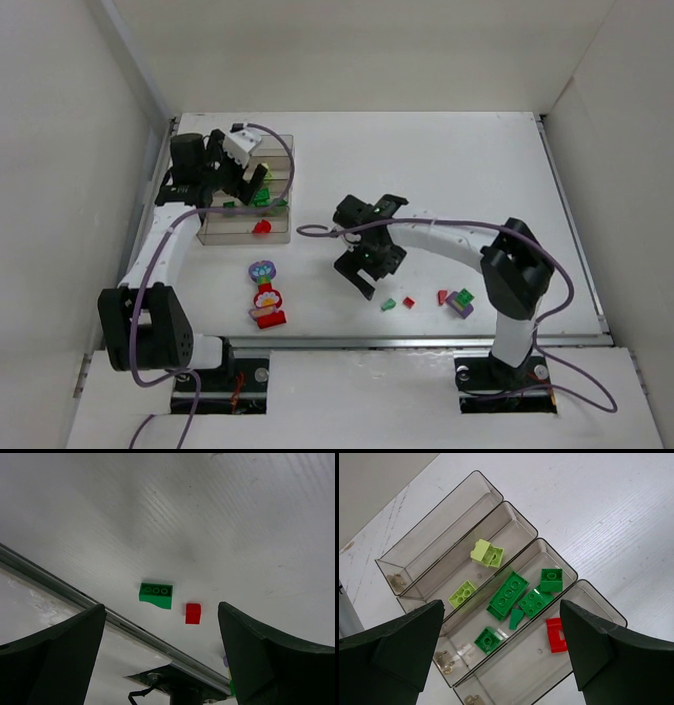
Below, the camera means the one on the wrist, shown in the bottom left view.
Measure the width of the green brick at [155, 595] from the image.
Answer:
It's about 2.0 centimetres across.
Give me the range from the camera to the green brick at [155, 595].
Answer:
It's 19.9 centimetres away.
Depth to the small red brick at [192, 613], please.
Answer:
That's 22.0 centimetres.
